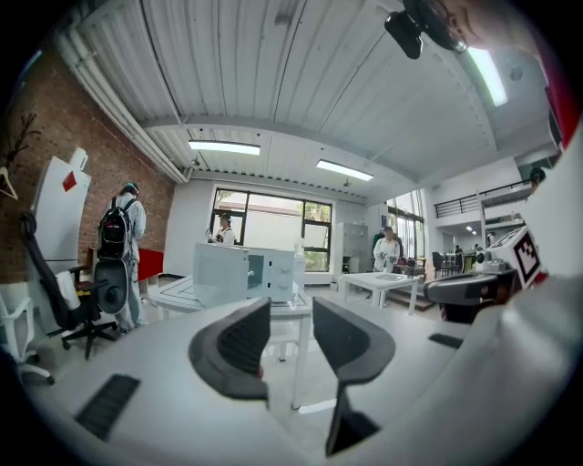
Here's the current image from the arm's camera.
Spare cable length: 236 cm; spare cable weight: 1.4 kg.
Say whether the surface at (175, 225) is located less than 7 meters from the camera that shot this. Yep
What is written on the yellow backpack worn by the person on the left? The backpack that person is wearing is mostly black, not yellow.
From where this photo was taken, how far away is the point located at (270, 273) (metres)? 0.61 meters
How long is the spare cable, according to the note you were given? 236 cm
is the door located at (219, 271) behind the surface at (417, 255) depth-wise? Nope
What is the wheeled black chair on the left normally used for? It is normally used for sitting on, usually at a desk.
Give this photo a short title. People in a bright, high-ceilinged workspace
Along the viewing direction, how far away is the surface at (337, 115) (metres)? 1.49 meters
